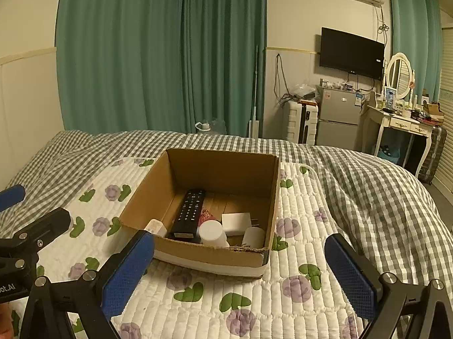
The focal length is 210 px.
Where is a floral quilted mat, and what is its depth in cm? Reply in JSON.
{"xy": [257, 309], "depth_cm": 24.4}
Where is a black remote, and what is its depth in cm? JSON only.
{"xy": [189, 211], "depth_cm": 34.4}
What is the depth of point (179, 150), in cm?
37.9
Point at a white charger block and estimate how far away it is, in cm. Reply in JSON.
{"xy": [237, 223], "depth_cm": 35.4}
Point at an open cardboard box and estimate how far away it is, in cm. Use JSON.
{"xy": [144, 190], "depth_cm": 32.0}
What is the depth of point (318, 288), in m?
0.248
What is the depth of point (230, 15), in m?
1.708
